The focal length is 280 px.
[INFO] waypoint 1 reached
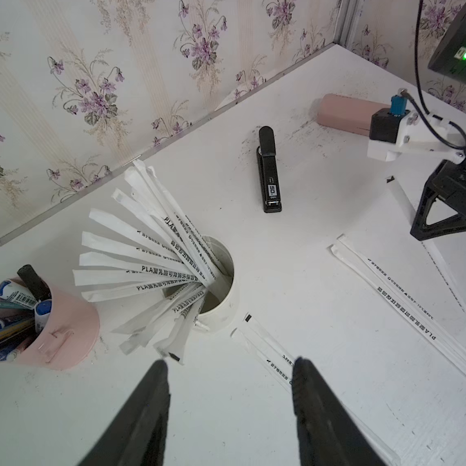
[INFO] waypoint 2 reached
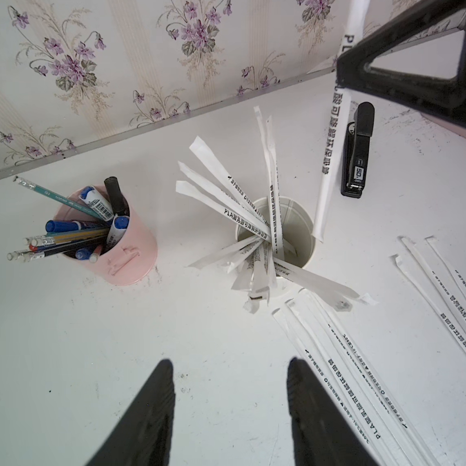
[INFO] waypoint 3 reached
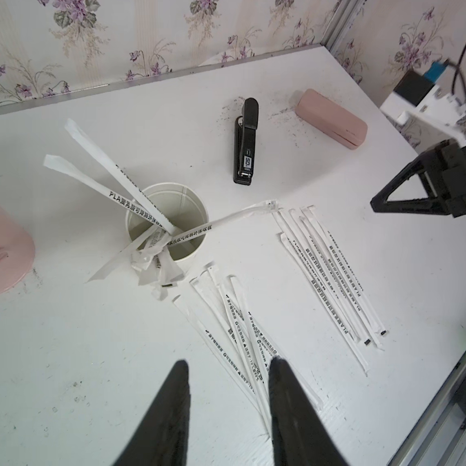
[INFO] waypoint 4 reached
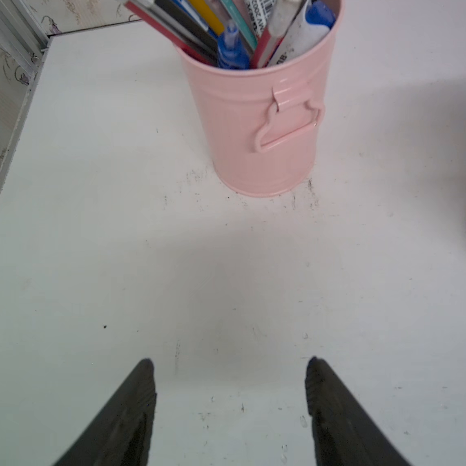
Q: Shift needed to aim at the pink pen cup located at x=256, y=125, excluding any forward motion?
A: Right: 1.1 centimetres, up: 6.2 centimetres.
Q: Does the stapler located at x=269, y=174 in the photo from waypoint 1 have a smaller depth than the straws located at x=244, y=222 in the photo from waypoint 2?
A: No.
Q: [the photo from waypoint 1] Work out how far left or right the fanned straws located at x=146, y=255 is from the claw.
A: Left: 9.9 centimetres.
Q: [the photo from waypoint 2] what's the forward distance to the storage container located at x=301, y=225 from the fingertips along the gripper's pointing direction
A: About 24.1 centimetres.
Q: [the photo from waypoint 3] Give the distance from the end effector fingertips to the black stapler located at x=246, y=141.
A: About 43.1 centimetres.
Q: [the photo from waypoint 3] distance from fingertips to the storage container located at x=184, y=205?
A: About 27.8 centimetres.
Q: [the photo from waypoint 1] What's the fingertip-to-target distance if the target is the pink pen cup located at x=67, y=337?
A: About 33.7 centimetres.
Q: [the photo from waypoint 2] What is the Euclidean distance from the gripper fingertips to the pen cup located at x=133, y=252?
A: About 27.9 centimetres.
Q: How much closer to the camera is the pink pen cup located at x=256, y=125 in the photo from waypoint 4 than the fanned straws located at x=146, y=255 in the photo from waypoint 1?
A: 15.1 centimetres.
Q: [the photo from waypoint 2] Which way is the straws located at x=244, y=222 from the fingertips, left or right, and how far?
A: Right: 0.9 centimetres.
